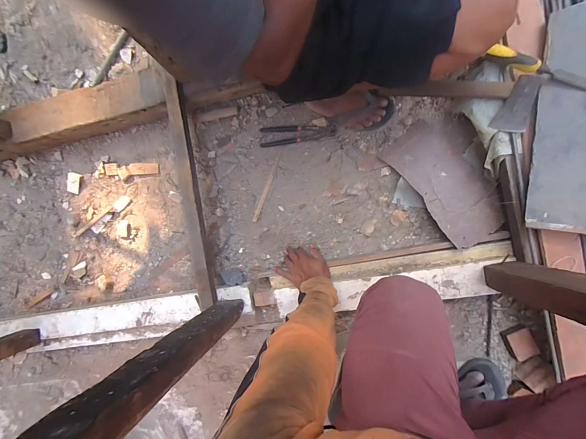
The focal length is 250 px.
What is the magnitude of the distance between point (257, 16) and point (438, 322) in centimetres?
50.7

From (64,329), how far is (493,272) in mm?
1170

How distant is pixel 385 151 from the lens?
27.63 inches

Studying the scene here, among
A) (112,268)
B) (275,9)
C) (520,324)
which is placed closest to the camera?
(275,9)

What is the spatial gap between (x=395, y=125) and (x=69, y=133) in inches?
38.25

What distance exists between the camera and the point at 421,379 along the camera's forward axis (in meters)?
0.361

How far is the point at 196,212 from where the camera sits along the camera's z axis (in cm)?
65.9

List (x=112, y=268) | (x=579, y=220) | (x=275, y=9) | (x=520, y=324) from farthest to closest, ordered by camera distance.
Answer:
1. (x=112, y=268)
2. (x=520, y=324)
3. (x=579, y=220)
4. (x=275, y=9)

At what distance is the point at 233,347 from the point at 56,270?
669mm

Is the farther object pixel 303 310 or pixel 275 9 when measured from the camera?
pixel 303 310

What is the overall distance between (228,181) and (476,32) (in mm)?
651

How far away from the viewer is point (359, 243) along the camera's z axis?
2.330ft

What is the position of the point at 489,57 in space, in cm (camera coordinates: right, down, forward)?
(43.2, -35.6, 55.5)

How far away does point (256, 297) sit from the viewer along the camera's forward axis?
68.0 cm

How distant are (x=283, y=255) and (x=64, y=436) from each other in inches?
21.07

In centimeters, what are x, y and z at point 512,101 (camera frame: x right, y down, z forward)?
(46.5, -25.1, 53.6)

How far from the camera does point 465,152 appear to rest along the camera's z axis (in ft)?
2.187

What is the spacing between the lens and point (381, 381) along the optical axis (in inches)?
14.51

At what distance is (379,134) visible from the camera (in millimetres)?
712

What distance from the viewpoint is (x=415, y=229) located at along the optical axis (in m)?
0.688

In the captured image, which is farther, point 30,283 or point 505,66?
point 30,283

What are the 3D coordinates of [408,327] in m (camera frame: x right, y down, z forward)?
(0.173, 0.162, 0.379)
